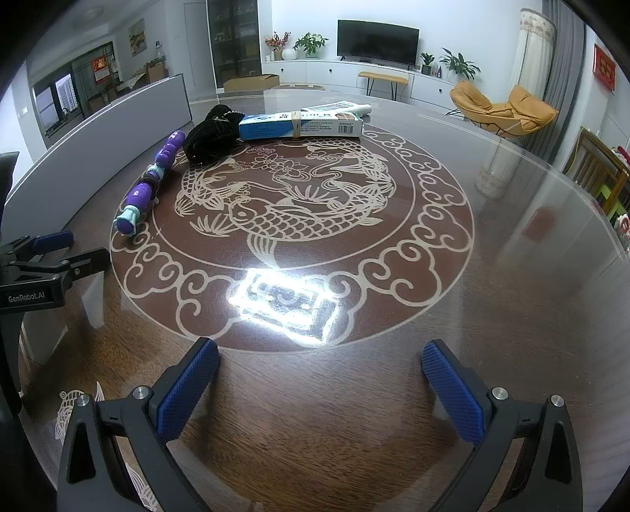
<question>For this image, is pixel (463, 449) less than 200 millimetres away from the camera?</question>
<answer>Yes</answer>
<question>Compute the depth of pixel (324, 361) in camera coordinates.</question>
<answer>11.4 centimetres</answer>
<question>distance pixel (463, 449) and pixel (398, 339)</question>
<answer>7.3 centimetres</answer>
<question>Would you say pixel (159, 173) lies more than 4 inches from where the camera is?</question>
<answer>Yes</answer>
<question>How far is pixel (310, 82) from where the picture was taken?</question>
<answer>217.7 centimetres</answer>
